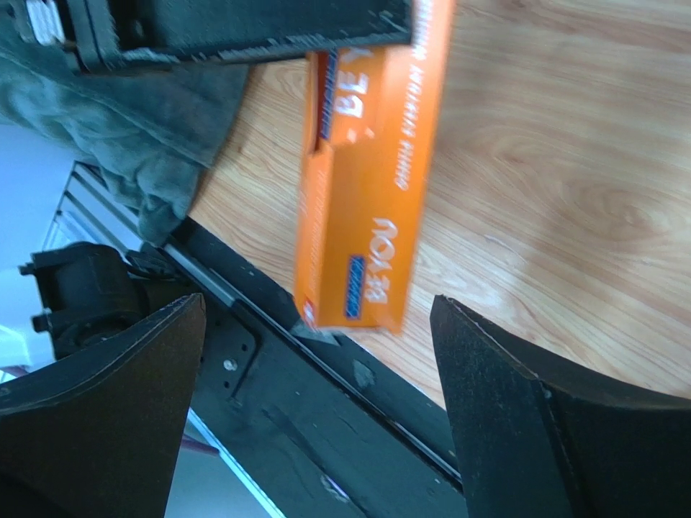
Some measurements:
Question: So how far away from us is the surface at 19,282 in this picture?
Answer: The camera is 31.7 cm from the surface at 19,282.

Question: So how far away from us is the surface at 669,314 in this picture?
Answer: The camera is 26.5 cm from the surface at 669,314.

Question: So how far away from us is the surface at 286,277 in this picture?
Answer: The camera is 40.5 cm from the surface at 286,277.

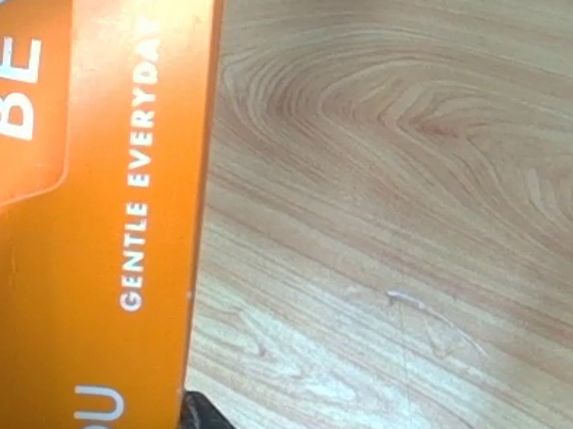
Question: So how far away from us is the surface at 509,352 in this picture?
Answer: The camera is 30.6 cm from the surface at 509,352.

Question: So how far away from us is the surface at 366,190 in this picture?
Answer: The camera is 32.9 cm from the surface at 366,190.

Question: So how far away from us is the surface at 311,368 in this picture?
Answer: The camera is 32.6 cm from the surface at 311,368.

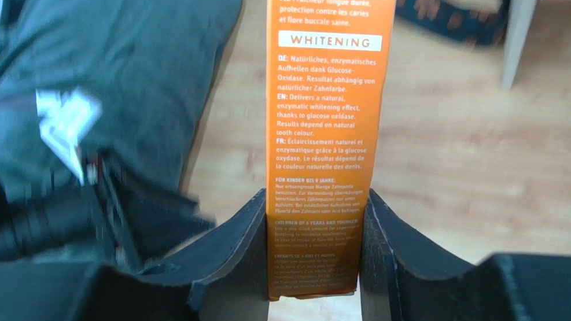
Question: So how far away from us is the surface at 540,308 in this picture?
Answer: The camera is 3.0 cm from the surface at 540,308.

Question: So how far away from us is the surface at 526,26 in this picture?
Answer: The camera is 39.0 cm from the surface at 526,26.

Question: So how far away from us is the surface at 419,198 in this picture?
Answer: The camera is 52.8 cm from the surface at 419,198.

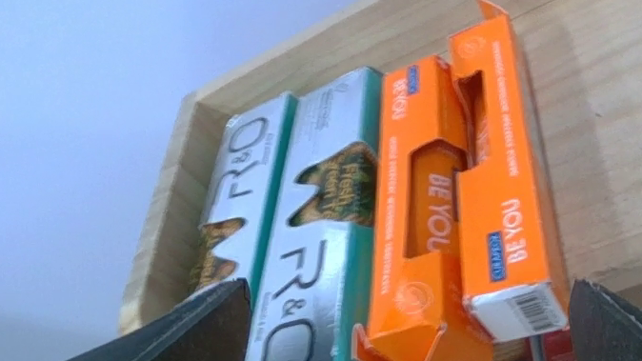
Question: So how far away from us is the surface at 292,59 in this picture?
Answer: The camera is 38.5 cm from the surface at 292,59.

Question: So how far away from us is the surface at 144,278 in this picture?
Answer: The camera is 31.4 cm from the surface at 144,278.

Question: So how far away from us is the surface at 51,112 in this picture?
Answer: The camera is 52.8 cm from the surface at 51,112.

